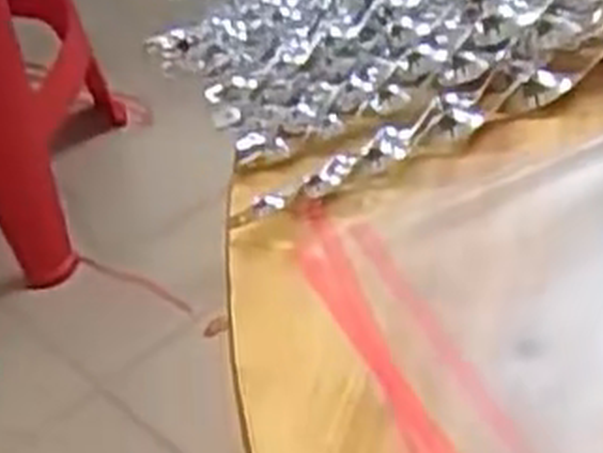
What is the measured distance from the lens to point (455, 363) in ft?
1.777

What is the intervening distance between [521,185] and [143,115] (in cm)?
143.8

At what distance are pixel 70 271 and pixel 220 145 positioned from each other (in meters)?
0.345

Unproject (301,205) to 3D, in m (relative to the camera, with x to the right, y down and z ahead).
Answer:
(0.001, -0.011, 0.619)

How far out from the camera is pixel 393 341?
555 millimetres

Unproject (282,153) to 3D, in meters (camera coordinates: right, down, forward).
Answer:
(-0.010, -0.040, 0.640)

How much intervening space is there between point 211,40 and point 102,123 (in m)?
1.241

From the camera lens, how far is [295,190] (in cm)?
62.2

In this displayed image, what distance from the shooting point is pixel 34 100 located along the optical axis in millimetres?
1715

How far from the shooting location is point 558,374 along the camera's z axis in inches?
21.29

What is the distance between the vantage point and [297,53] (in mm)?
659

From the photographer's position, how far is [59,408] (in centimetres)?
153.4

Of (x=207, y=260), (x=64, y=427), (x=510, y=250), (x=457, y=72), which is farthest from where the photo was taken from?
(x=207, y=260)

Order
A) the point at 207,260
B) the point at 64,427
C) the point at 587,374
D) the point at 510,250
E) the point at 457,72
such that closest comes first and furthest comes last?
1. the point at 587,374
2. the point at 510,250
3. the point at 457,72
4. the point at 64,427
5. the point at 207,260

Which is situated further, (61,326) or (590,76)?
(61,326)

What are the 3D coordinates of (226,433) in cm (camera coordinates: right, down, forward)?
(-9.4, 26.3, 149.1)

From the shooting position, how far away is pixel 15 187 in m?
1.748

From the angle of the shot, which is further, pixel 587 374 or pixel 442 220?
pixel 442 220

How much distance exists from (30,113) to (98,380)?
1.375ft

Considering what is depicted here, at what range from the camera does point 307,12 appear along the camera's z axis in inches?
26.45

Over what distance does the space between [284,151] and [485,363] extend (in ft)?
0.575

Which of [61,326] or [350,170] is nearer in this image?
[350,170]

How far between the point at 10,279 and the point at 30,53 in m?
0.342
